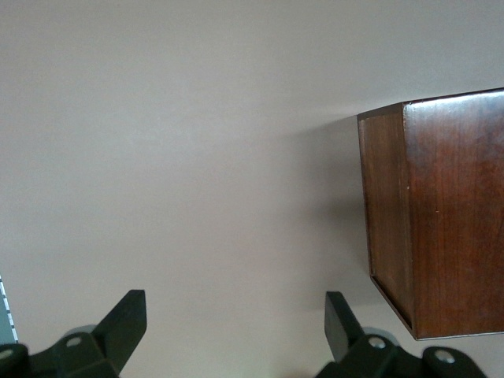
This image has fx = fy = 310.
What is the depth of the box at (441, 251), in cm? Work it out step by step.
Physical size ≈ 34.1 cm
Edge pixels: (430, 98), (448, 337)
Size in the image = √((448 - 430)² + (337 - 98)²) = 240 px
Distance = focal length × physical size / size in the image = 310 × 34.1 / 240 = 44.0 cm
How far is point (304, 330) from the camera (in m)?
0.68
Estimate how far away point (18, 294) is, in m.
0.70
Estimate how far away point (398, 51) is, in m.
0.58
